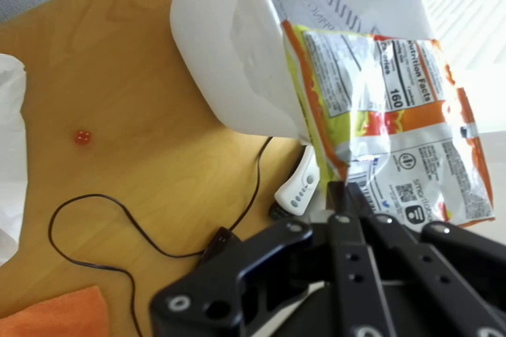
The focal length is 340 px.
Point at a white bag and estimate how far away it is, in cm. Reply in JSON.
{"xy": [1, 73], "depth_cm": 39.7}
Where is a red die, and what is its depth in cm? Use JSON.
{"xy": [82, 135], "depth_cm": 45.0}
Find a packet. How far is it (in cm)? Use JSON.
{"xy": [384, 103], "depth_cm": 17.5}
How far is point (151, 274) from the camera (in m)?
0.514
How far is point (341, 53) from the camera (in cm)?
16.9
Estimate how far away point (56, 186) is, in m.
0.444
